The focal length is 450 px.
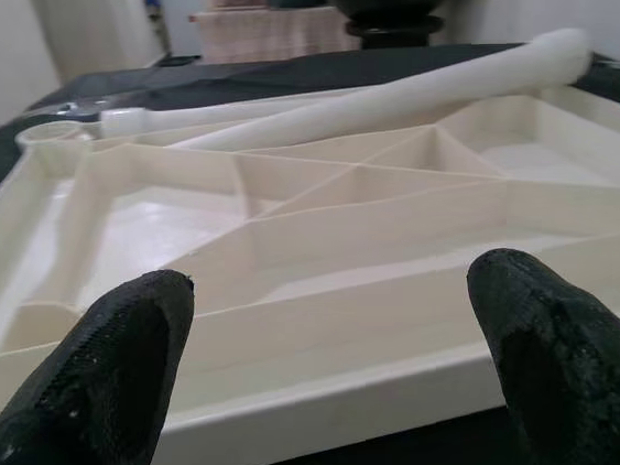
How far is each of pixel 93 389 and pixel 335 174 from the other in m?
0.227

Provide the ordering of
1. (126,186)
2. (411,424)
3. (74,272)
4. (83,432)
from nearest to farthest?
(83,432) < (411,424) < (74,272) < (126,186)

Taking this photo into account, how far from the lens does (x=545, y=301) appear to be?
7.4 centimetres

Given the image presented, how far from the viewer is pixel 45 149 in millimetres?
347

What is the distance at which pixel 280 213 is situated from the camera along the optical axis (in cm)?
23.2

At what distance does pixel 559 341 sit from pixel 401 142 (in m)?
0.282

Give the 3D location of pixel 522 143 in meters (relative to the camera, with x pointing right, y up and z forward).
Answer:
(0.178, 0.074, 0.379)

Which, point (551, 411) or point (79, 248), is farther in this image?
point (79, 248)

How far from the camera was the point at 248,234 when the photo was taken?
0.219m

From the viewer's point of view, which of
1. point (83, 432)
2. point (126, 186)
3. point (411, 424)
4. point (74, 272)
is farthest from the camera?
point (126, 186)

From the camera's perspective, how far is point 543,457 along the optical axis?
0.074 m

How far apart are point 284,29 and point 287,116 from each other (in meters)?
1.042

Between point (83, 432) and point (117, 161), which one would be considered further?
point (117, 161)

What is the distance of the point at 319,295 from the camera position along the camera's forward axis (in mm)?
162

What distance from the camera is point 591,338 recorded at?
0.214 feet

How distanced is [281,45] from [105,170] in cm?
109.0

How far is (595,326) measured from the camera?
6.7cm

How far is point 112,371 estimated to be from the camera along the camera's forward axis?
6.6 centimetres

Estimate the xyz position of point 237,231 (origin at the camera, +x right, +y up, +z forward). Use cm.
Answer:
(-3.5, 0.0, 21.7)

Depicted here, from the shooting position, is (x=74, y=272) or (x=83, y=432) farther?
(x=74, y=272)

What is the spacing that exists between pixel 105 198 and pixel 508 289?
0.999 feet

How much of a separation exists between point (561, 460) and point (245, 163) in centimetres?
26.5

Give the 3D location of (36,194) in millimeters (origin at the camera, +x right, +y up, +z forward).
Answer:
(-196, 27, 313)
